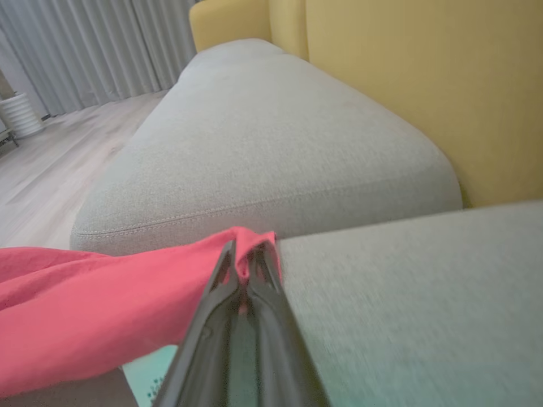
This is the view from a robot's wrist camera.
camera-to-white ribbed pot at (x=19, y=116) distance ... 237.7 cm
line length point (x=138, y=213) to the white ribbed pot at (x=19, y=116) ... 310.0 cm
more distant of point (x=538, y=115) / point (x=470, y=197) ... point (x=470, y=197)
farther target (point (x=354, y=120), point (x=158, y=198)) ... point (x=354, y=120)
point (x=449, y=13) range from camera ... 38.9 cm
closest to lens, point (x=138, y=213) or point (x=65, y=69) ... point (x=138, y=213)
